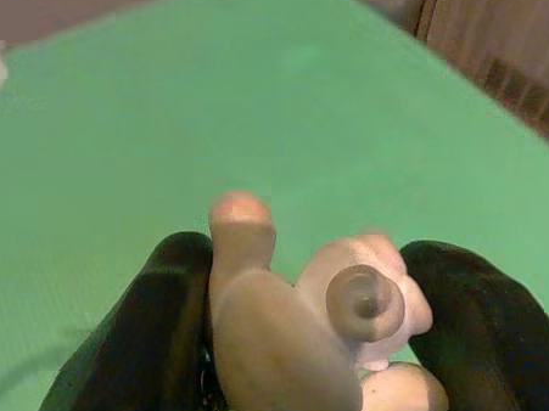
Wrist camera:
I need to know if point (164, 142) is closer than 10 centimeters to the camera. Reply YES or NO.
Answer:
NO
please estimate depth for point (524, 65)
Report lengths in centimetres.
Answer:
~74.9 centimeters
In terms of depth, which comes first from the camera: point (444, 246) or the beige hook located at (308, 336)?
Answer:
the beige hook located at (308, 336)
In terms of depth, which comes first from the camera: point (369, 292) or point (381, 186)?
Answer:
point (369, 292)
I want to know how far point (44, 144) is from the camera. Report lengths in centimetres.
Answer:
~28.1 centimeters
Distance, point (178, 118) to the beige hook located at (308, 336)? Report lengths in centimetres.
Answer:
~23.9 centimeters
